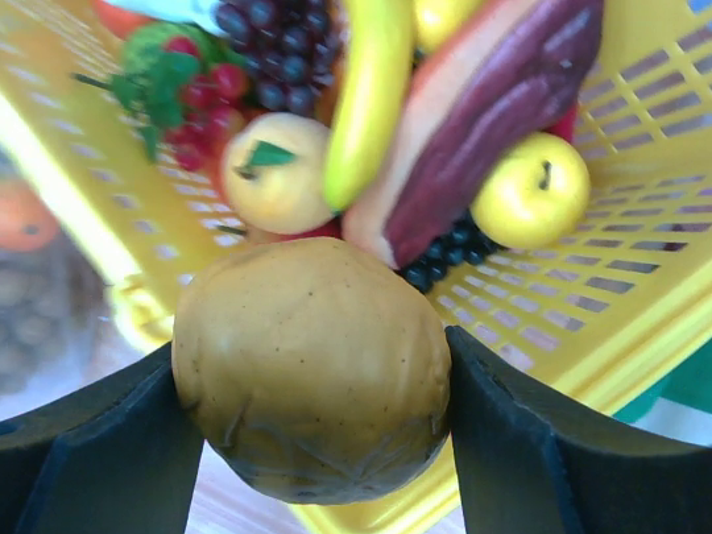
quick check: the point at (194, 32) or the point at (89, 425) closer to cam? Answer: the point at (89, 425)
Can you tell how far the point at (510, 183) is from the camera? Use millimeters. Answer: 333 mm from the camera.
Locate a yellow banana with one point. Answer: (364, 75)
